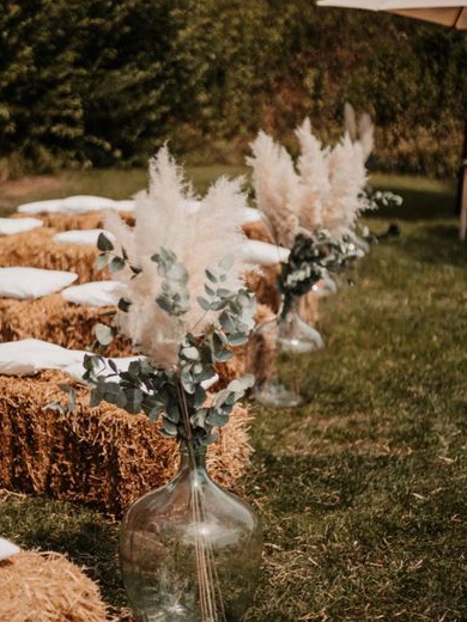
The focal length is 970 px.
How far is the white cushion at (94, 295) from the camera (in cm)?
394.3
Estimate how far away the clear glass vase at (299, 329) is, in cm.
406.2
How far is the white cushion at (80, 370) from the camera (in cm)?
294.5
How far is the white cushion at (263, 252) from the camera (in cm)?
457.4
